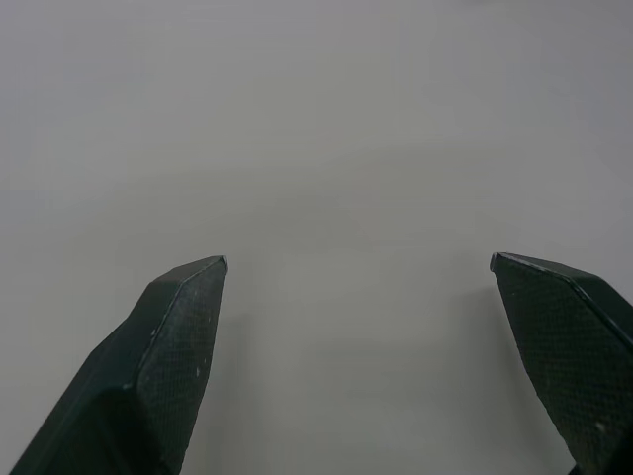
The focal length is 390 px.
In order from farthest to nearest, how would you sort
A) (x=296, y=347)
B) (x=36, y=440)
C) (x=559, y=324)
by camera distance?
(x=296, y=347), (x=559, y=324), (x=36, y=440)

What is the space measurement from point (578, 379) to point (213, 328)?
0.073 metres

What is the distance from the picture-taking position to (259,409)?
0.096 metres

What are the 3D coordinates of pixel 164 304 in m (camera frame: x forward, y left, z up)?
(0.067, 0.026, -0.011)

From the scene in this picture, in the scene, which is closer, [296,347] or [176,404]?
[176,404]

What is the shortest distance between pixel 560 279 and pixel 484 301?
0.094 feet

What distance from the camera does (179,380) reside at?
0.067 metres

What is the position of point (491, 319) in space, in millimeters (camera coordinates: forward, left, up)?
(98, -44, -20)

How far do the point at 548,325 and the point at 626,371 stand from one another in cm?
1.9

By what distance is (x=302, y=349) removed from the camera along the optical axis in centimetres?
10.3

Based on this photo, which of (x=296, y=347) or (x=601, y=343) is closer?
(x=601, y=343)

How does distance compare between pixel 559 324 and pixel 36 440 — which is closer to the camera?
pixel 36 440

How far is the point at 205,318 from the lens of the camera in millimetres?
84

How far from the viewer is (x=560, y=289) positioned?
73 millimetres

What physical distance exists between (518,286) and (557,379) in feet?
0.072

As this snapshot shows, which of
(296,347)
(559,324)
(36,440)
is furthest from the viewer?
(296,347)

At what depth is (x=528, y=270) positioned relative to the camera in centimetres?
8.4

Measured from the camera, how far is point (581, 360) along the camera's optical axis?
0.220 feet

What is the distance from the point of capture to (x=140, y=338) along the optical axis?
6.1 cm

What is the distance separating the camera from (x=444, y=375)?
0.094 m

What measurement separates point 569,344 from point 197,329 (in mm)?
70

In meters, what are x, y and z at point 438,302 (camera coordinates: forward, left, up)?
(0.103, -0.032, -0.017)

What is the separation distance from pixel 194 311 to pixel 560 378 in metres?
0.071
